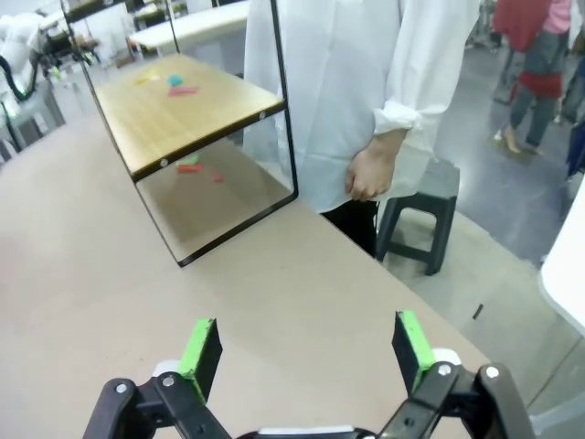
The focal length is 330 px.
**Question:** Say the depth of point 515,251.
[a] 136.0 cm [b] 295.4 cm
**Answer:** [a]

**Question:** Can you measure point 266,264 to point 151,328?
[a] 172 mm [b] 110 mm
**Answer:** [a]

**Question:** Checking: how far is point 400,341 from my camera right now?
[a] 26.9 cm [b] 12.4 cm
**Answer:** [b]

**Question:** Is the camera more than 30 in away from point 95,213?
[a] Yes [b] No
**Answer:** [b]

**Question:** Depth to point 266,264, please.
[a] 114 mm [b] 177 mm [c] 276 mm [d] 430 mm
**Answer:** [d]

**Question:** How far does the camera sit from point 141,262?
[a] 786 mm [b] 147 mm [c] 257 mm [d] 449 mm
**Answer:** [d]

